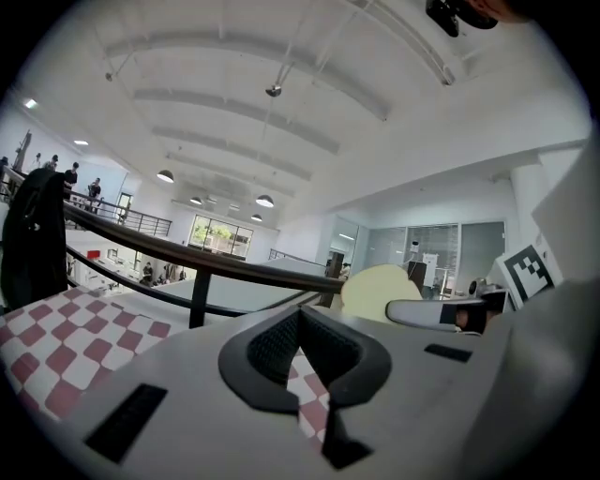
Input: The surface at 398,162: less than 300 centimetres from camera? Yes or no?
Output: Yes
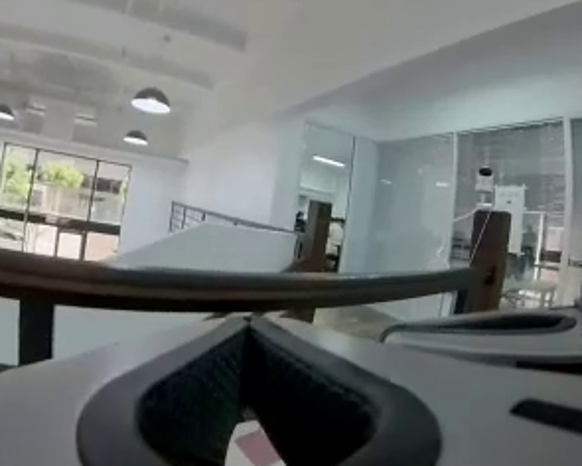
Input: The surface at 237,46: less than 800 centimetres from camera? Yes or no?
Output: Yes
